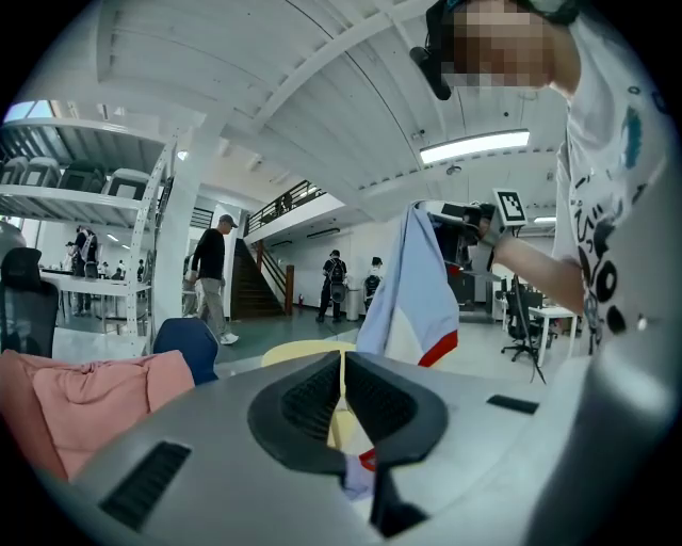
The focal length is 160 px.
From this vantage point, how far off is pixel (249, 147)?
1427 mm.
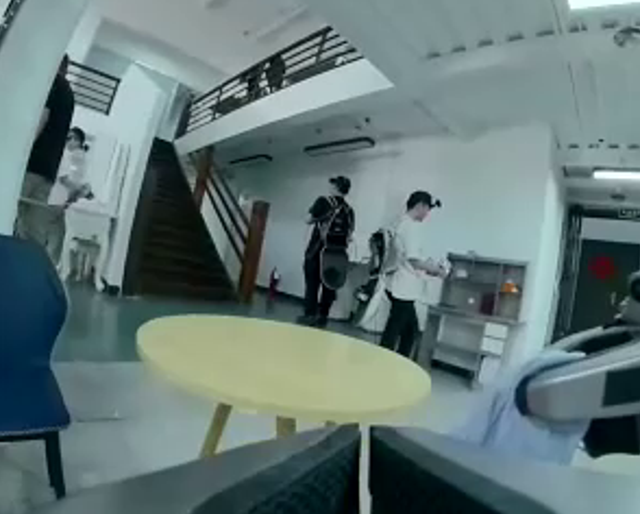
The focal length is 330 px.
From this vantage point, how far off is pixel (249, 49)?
6942 mm.
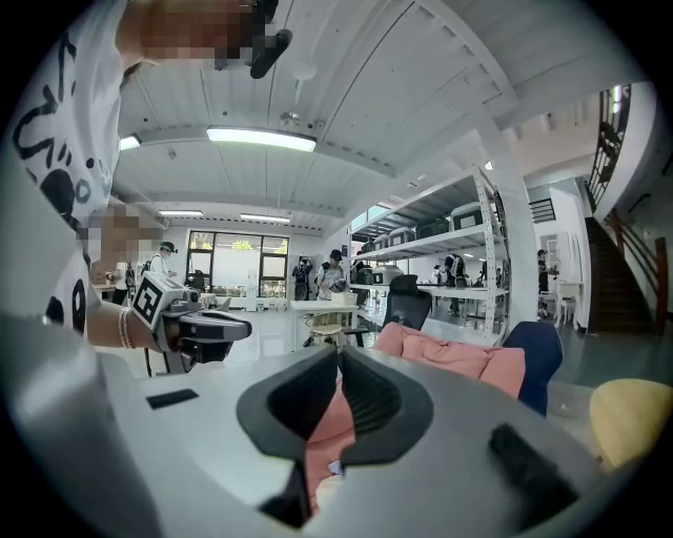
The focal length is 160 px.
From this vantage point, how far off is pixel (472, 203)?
953 mm.
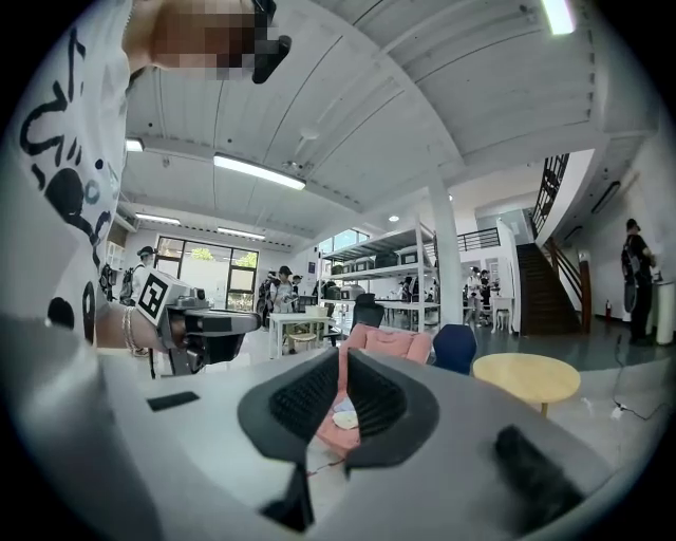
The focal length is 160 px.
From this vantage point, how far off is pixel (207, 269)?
4270 mm.
